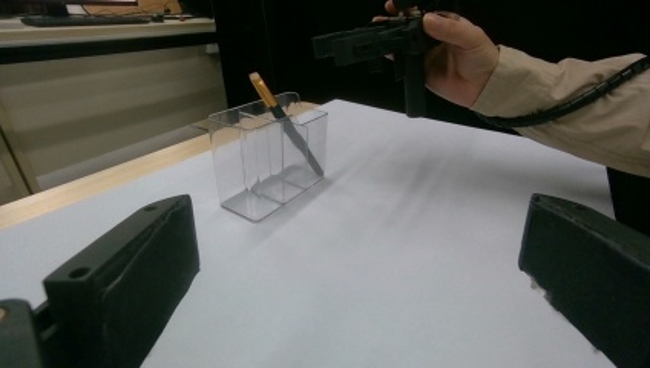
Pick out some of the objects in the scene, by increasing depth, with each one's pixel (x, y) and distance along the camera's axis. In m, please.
clear plastic pen holder: [262, 161]; 0.314 m
black and gold pen: [262, 91]; 0.362 m
black computer keyboard: [72, 20]; 1.321 m

